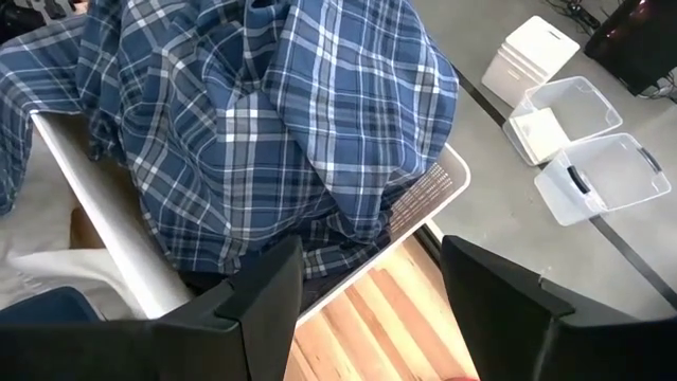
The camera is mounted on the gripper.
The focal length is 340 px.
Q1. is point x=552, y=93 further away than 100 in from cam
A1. no

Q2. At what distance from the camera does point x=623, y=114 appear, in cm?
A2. Its depth is about 192.3 cm.

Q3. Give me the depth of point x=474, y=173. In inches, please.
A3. I'd say 65.7 in.

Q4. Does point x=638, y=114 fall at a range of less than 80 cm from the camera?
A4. no

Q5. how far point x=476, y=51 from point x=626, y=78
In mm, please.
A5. 879 mm

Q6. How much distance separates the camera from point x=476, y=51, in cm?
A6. Point x=476, y=51 sits about 208.5 cm away.

